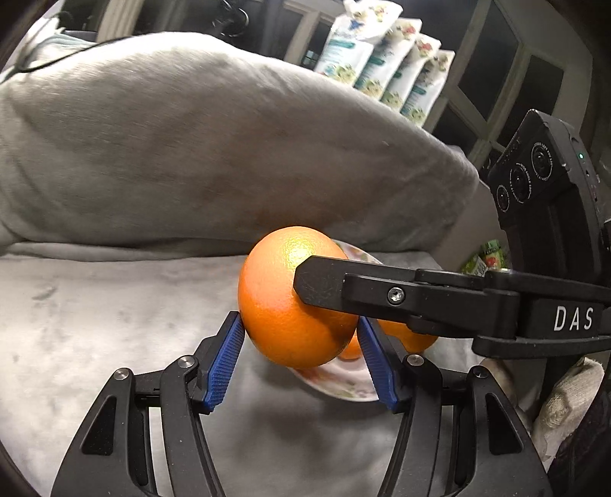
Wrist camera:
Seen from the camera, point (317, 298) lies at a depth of 8.4 centimeters.
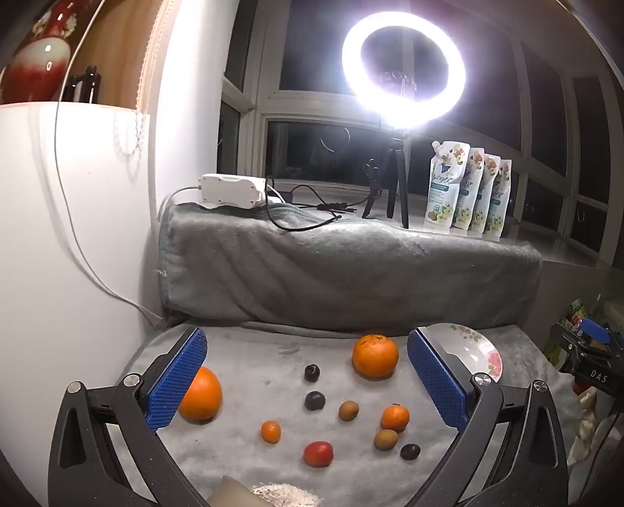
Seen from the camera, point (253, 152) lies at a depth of 99.2 centimeters.
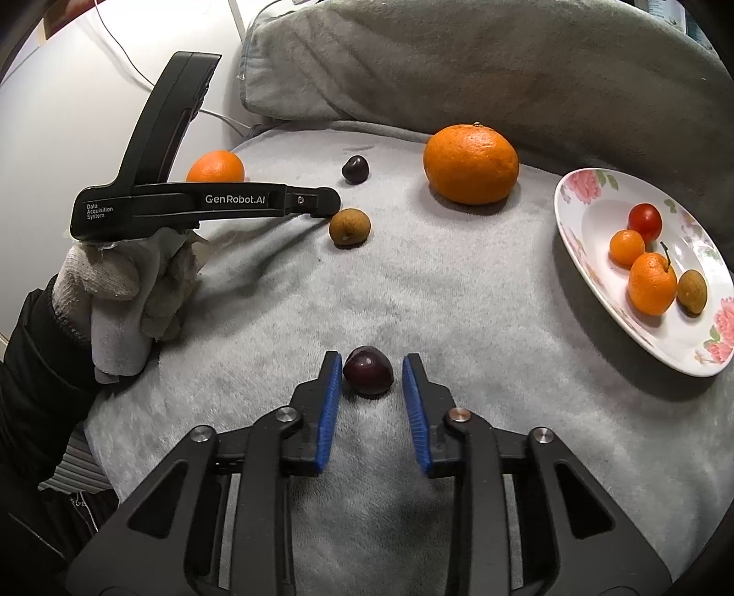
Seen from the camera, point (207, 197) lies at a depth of 11.3 centimeters.
